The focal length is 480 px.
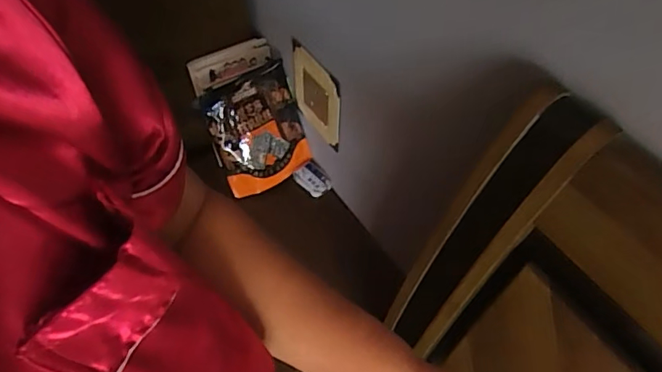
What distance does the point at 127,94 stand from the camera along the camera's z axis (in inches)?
8.65

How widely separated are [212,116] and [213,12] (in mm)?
227

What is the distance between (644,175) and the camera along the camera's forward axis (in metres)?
0.388

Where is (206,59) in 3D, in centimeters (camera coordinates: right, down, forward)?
(-27.8, -28.2, 107.0)

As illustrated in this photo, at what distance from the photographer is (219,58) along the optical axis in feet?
3.545

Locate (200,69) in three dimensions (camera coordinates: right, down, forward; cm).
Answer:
(-29.0, -25.9, 106.7)

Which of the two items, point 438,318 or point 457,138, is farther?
point 457,138

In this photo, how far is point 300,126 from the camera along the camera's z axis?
115.0cm

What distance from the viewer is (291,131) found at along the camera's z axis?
45.27 inches

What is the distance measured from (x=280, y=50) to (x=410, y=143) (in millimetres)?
408

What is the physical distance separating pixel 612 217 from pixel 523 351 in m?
0.178

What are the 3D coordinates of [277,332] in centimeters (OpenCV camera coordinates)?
(-3.7, 9.9, 32.6)

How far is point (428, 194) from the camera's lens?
0.848 m

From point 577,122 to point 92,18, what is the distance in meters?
0.429

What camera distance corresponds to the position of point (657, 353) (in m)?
0.395

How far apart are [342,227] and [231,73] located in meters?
0.430

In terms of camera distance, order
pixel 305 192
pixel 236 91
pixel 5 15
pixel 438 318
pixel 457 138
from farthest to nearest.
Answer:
pixel 305 192, pixel 236 91, pixel 457 138, pixel 438 318, pixel 5 15

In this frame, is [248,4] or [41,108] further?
[248,4]

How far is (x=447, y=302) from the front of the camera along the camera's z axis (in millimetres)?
559

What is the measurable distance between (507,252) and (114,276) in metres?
0.408

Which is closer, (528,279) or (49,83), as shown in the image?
(49,83)

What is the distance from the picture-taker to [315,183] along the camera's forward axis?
114.4 cm

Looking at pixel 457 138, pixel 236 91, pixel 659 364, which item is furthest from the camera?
pixel 236 91
